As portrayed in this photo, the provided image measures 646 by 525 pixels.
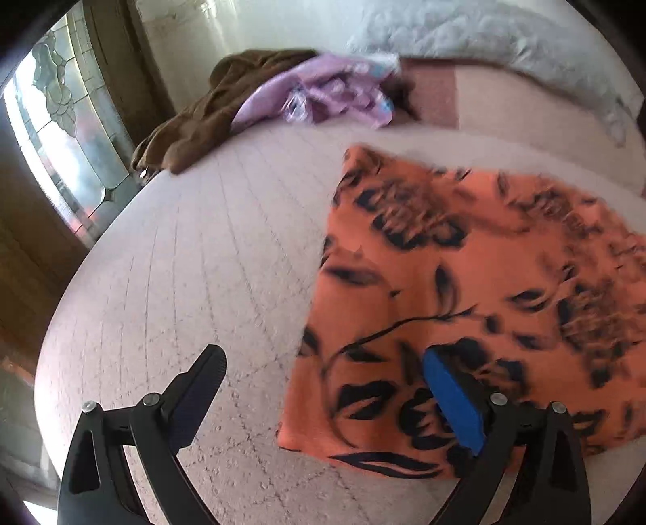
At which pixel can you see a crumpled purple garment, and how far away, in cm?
(331, 93), 30.4 cm

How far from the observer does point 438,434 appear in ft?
0.269

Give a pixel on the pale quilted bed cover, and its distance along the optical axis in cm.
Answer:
[201, 263], 20.4 cm

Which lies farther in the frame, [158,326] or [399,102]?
[399,102]

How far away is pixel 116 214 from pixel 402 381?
0.883 metres

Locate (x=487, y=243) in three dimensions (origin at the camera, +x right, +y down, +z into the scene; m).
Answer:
(0.103, -0.021, 0.128)

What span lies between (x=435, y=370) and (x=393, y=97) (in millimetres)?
512

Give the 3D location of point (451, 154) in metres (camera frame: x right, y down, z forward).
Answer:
(0.173, -0.163, 0.266)

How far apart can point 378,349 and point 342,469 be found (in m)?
0.065

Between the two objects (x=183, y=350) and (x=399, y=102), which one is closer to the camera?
(x=183, y=350)

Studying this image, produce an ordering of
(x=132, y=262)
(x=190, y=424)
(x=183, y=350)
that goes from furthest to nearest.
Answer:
(x=132, y=262) > (x=183, y=350) > (x=190, y=424)

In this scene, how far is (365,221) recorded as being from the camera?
142mm

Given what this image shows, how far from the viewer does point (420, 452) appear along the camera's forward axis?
0.081 metres

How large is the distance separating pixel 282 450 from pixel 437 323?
0.338 feet

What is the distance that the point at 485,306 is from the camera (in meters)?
0.109

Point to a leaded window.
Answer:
(60, 133)

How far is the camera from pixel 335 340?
10.5 cm

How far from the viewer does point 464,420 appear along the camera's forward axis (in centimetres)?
6.4

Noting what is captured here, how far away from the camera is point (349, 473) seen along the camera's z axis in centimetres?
9.2

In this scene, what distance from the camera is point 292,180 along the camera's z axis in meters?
0.264

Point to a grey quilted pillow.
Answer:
(504, 48)
